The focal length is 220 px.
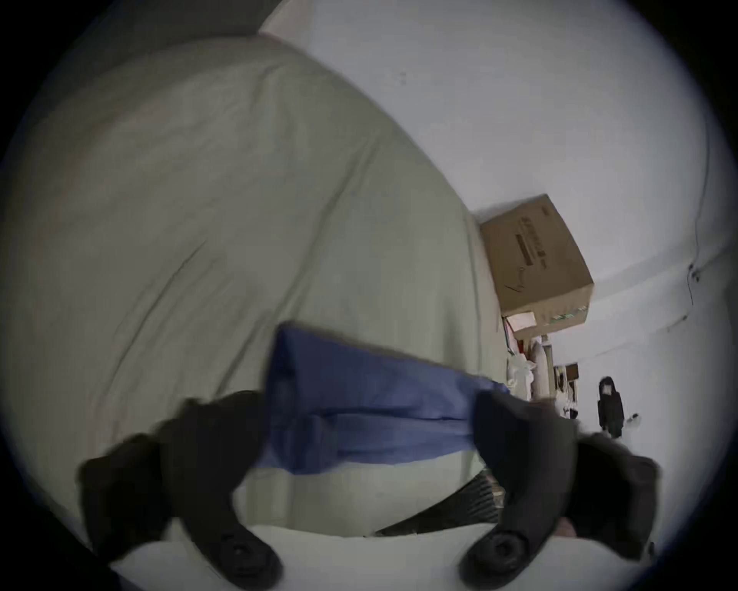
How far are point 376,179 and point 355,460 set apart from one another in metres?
0.455

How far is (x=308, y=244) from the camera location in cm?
23.3

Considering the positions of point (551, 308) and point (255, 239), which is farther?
point (551, 308)

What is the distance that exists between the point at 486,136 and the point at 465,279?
0.725 meters

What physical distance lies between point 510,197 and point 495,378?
0.994m

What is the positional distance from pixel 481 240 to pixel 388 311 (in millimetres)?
1038

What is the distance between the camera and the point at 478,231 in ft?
3.647

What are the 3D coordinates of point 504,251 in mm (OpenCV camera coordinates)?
(727, -242, 1023)

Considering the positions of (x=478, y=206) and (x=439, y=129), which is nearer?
(x=439, y=129)

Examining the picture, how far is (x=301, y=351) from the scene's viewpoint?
0.604 feet

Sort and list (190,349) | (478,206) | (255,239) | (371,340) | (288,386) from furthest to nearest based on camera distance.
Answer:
(478,206)
(371,340)
(255,239)
(288,386)
(190,349)

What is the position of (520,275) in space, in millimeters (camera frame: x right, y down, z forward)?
(745, -103, 913)

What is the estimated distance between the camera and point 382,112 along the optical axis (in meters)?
0.656

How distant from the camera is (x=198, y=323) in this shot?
0.132 meters

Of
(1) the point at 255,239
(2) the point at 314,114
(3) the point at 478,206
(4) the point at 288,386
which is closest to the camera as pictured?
(4) the point at 288,386

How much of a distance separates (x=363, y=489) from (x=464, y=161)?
119.5cm

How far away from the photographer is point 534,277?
851 mm

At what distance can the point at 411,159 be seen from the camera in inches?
24.93

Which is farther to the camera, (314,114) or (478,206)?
(478,206)

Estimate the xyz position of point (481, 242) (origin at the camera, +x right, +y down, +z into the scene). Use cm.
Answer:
(60.6, -29.1, 105.8)

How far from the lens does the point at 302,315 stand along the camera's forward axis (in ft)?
0.666

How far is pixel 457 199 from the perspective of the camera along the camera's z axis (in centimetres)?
95.8

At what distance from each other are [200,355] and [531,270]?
47.06 inches
